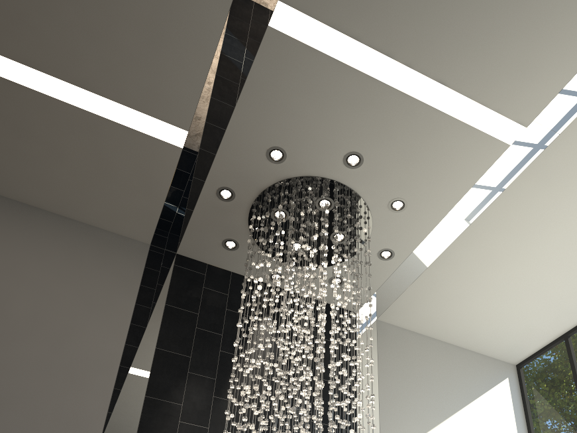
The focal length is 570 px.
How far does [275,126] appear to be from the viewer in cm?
541

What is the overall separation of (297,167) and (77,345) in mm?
2686

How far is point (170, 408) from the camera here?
17.4ft

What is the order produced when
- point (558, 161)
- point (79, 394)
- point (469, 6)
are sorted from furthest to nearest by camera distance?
point (558, 161) > point (79, 394) > point (469, 6)

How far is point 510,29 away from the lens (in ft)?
15.4

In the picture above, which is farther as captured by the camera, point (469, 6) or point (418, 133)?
point (418, 133)

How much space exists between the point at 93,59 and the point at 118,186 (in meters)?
1.31

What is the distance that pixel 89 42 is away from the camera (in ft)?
16.4

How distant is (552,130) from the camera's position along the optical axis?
17.2 feet

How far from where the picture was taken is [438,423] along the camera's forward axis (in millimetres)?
6517

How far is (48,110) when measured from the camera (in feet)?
17.9

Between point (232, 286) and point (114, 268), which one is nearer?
point (114, 268)

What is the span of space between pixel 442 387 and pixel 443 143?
3198 millimetres

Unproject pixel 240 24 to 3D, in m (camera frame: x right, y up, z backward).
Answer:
(-0.35, 1.40, -4.82)

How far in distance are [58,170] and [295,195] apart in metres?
2.32

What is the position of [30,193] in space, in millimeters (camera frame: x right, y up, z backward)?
(-2632, 204, -6148)

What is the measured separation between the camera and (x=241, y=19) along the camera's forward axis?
15.7 feet

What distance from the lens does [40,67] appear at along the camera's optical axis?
5.19m

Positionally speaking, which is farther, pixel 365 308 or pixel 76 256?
pixel 365 308

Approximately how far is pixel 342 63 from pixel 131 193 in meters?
2.49

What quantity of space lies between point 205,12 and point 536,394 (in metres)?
5.96

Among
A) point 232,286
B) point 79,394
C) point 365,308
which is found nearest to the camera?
point 79,394

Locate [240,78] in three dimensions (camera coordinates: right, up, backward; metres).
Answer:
(-0.39, 1.08, -5.12)
